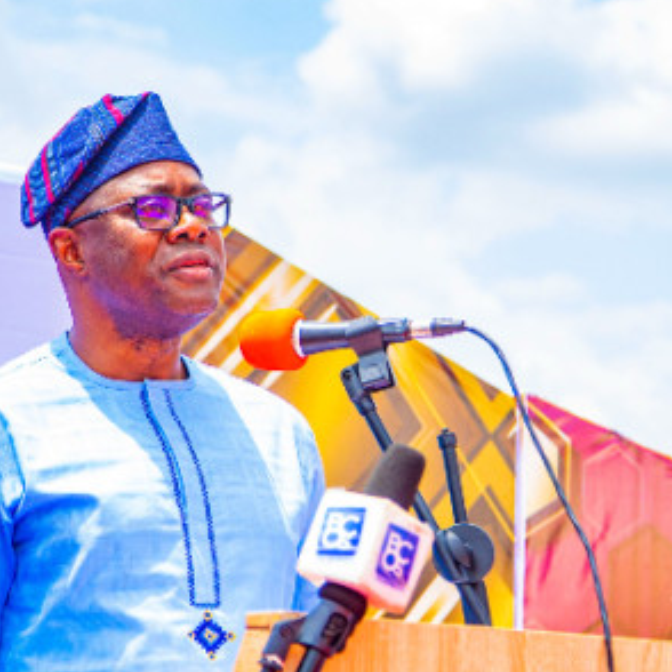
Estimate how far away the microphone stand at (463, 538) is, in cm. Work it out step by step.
Edge pixels: (357, 362), (490, 624)
True span parallel to the image plane ≈ 42.2 cm
Apparent span = √((490 - 357)² + (624 - 362)²) = 294 px
Focal length ≈ 1550 px
Depth = focal length × true span / apparent span = 1550 × 42.2 / 294 = 222.5 cm
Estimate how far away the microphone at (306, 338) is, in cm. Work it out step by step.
Edge pixels: (238, 330), (464, 330)
True span parallel to the image plane ≈ 36.6 cm
Apparent span = 464 - 238 = 226 px
Depth = focal length × true span / apparent span = 1550 × 36.6 / 226 = 251.0 cm
